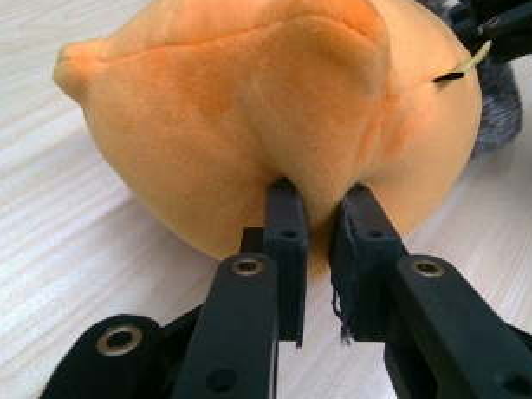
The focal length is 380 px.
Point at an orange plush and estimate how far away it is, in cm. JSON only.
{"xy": [259, 84], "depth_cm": 8.4}
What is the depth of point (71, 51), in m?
0.106
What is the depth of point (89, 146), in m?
0.181
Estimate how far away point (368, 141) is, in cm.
8.9
